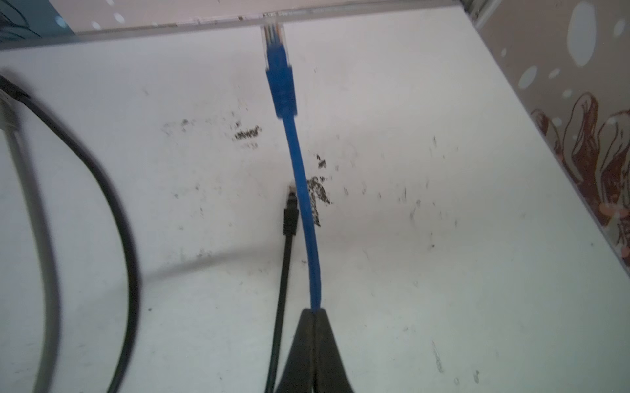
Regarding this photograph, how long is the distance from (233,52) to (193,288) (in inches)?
9.39

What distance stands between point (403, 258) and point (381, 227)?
3.2cm

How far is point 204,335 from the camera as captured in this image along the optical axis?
0.168 m

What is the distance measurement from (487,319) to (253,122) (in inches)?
10.94

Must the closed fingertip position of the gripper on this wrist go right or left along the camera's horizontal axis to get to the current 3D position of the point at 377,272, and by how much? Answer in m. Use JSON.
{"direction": "right", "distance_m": 0.057}

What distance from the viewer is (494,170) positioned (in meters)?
0.241

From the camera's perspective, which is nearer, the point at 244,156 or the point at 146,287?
the point at 146,287

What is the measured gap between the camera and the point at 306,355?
68 mm

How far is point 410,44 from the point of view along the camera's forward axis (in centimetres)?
29.1

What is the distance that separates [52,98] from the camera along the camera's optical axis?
0.709ft

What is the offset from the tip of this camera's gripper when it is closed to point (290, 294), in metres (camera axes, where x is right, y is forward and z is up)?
(-0.018, 0.089, -0.028)

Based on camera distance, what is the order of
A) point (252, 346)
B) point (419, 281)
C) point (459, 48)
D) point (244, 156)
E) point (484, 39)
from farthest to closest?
1. point (484, 39)
2. point (459, 48)
3. point (244, 156)
4. point (419, 281)
5. point (252, 346)

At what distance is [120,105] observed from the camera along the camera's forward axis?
22.1cm

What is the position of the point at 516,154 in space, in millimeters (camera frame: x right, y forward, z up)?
(230, 251, 41)

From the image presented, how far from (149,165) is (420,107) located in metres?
0.292

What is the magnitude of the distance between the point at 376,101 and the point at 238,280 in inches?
8.93

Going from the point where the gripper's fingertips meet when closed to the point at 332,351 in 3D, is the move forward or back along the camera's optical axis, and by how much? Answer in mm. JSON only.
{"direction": "back", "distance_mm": 25}

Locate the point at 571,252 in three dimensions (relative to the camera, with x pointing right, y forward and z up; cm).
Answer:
(25.7, 22.0, -5.5)

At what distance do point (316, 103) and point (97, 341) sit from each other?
0.267 meters

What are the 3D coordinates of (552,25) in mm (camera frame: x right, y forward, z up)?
(313, 289, 207)

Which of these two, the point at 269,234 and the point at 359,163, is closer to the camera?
the point at 269,234

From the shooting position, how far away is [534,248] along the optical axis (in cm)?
21.7

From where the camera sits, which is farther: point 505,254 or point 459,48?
point 459,48

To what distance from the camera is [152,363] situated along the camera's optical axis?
160mm

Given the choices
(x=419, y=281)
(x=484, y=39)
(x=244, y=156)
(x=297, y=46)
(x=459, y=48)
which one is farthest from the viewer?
(x=484, y=39)

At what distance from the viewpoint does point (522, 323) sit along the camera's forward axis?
0.637 ft

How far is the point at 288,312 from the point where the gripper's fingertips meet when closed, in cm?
9.5
